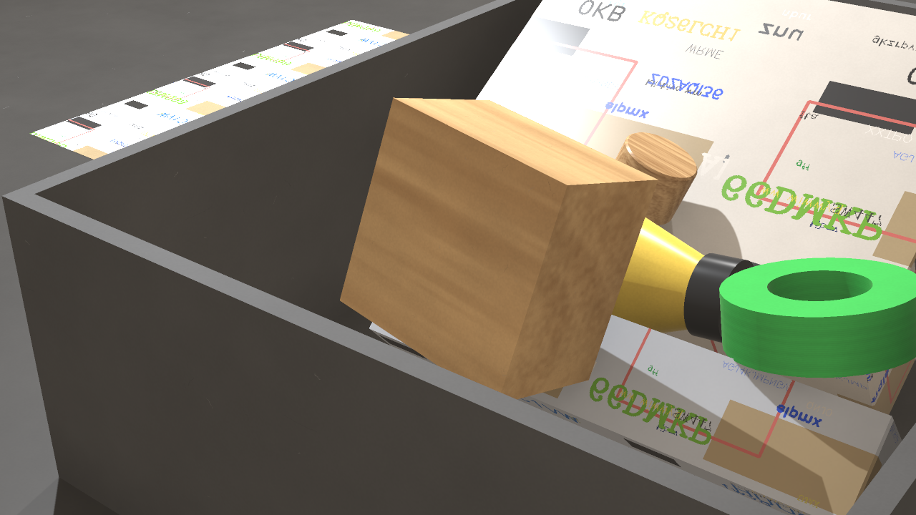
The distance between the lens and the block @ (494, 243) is 36.4 centimetres.
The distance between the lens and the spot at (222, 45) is 93.2 centimetres.
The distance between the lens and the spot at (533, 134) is 39.1 centimetres.
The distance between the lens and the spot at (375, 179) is 39.4 centimetres.
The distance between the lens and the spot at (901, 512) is 28.1 centimetres.
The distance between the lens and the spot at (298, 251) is 53.9 centimetres.
